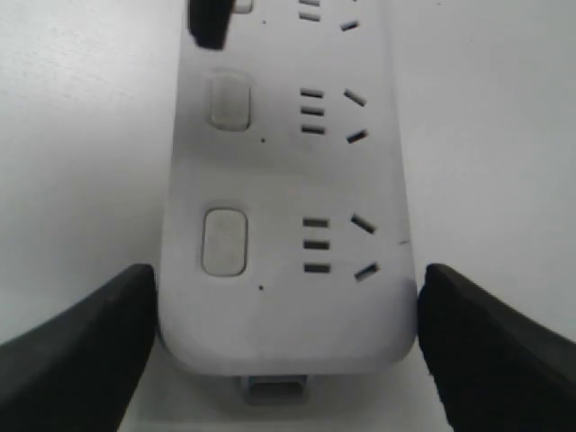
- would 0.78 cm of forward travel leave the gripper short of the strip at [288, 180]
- yes
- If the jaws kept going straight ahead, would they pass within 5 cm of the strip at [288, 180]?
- yes
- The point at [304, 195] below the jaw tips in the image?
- no
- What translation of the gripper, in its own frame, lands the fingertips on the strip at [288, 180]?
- left: 0.1 cm, then up: 3.2 cm, then forward: 1.8 cm
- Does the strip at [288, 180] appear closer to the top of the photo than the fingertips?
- yes
